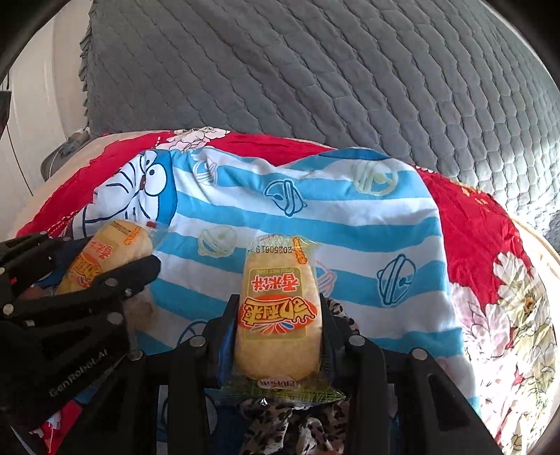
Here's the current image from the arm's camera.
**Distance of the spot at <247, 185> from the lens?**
0.186 metres.

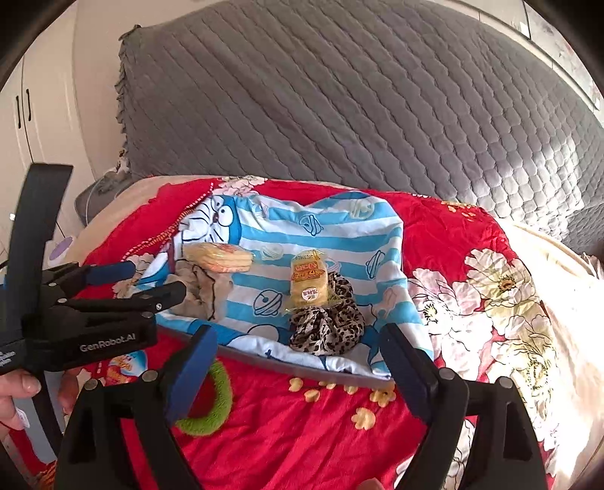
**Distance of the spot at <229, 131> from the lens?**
0.504 metres.

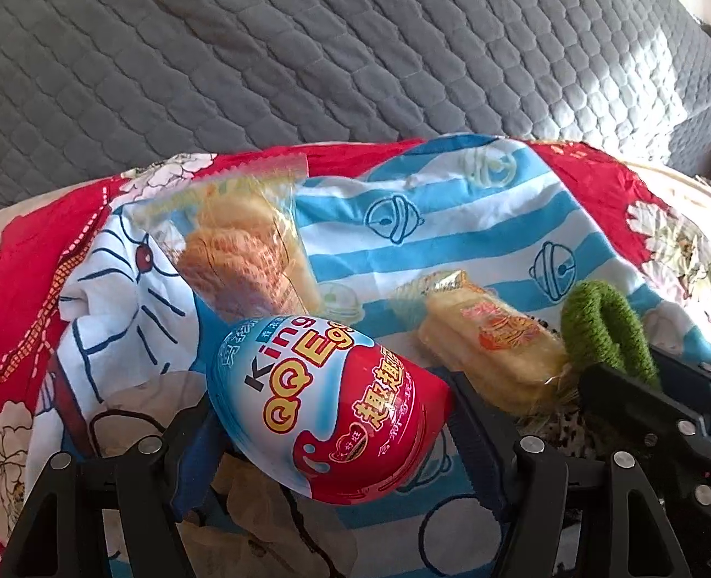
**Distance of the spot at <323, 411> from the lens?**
0.073 metres.

